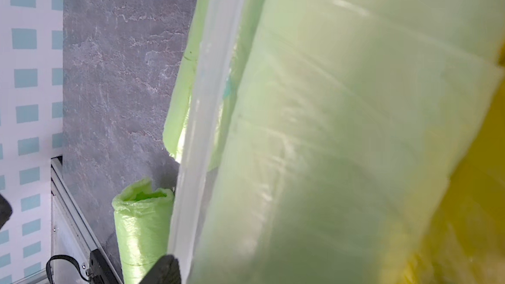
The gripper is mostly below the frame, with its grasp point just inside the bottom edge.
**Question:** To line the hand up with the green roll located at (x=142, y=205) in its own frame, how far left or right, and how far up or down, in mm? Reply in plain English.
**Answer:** The alignment correction needed for the green roll located at (x=142, y=205) in the gripper's frame is 100 millimetres to the left and 88 millimetres down.

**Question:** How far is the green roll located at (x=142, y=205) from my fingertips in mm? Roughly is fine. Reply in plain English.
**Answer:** Distance from the claw tips to the green roll located at (x=142, y=205) is estimated at 181 millimetres.

